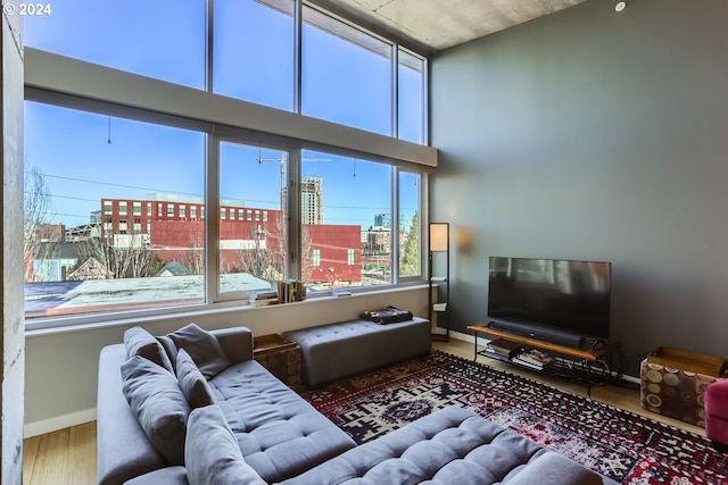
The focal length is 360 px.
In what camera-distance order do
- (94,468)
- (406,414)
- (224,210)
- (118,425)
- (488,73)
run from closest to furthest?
1. (118,425)
2. (94,468)
3. (406,414)
4. (224,210)
5. (488,73)

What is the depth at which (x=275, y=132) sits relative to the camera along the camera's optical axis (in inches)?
143

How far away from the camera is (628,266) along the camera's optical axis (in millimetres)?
3410

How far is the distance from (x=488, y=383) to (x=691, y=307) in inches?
71.7

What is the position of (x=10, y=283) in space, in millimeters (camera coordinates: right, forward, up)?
(-729, 740, -85)

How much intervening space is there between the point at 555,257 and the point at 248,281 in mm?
3262

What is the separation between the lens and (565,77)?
3.82 meters

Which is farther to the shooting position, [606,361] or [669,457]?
[606,361]

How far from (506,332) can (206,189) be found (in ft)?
10.8

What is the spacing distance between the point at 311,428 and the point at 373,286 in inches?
113

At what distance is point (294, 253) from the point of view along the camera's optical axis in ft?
12.8

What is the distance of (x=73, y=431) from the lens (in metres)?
2.50

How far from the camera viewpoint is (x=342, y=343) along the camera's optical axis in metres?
3.31

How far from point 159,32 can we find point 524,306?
4.29 metres

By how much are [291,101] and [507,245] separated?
9.79ft

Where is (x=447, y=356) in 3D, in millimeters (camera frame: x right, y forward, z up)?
(947, 4062, -1288)

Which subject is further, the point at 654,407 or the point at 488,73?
the point at 488,73

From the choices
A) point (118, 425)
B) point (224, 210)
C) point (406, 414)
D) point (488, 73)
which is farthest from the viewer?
point (488, 73)

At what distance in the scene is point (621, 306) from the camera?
3436mm

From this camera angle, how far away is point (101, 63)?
2.82 meters

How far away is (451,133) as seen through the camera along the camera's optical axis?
4.92 m

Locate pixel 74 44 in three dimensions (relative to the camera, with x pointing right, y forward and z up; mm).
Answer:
(-2213, 2742, 1513)

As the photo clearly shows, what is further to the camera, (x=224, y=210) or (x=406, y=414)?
(x=224, y=210)
